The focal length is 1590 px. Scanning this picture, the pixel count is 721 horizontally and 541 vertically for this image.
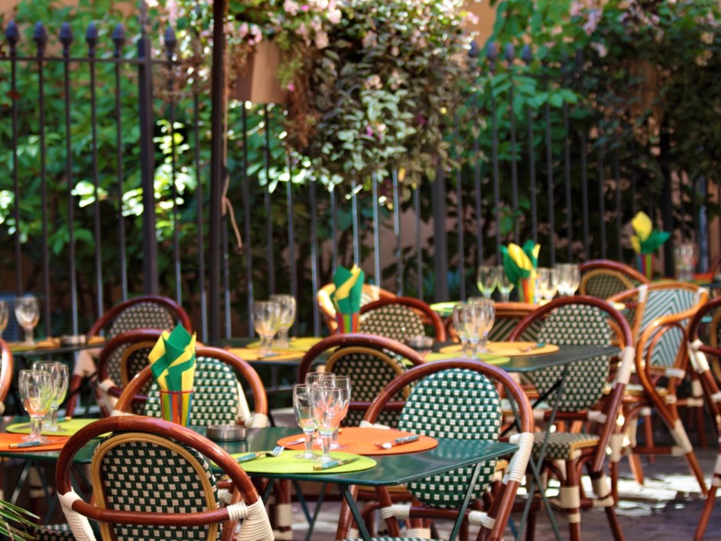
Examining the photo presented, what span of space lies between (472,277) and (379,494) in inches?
257

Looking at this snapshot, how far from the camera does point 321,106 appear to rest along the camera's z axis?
8334 millimetres

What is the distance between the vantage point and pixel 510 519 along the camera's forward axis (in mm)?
7043

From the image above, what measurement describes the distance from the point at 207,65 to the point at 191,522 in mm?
4901

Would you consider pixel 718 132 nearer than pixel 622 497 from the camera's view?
No

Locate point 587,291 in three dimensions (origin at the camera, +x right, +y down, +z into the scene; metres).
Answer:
(1.24, 0.11, 8.70)

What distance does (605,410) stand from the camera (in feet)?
22.2

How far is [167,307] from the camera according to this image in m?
6.99

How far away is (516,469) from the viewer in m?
4.25

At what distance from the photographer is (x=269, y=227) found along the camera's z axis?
8160 millimetres

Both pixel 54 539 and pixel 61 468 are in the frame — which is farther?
pixel 54 539

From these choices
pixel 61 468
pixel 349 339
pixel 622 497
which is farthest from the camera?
pixel 622 497

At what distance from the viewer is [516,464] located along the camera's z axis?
4260 millimetres

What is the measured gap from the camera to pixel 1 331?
6.45 m

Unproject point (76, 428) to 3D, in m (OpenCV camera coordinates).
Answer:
(-0.86, 0.48, 4.80)

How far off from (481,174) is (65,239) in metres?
3.10

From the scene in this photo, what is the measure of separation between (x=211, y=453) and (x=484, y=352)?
275cm

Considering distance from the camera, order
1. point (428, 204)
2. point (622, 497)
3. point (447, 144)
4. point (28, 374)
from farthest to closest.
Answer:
point (428, 204) → point (447, 144) → point (622, 497) → point (28, 374)

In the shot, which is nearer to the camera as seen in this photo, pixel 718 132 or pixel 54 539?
pixel 54 539

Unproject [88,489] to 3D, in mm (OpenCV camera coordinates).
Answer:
(-1276, 1030, 7429)

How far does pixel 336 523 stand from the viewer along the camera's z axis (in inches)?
275

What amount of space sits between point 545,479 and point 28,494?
2207mm

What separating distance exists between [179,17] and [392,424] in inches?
140
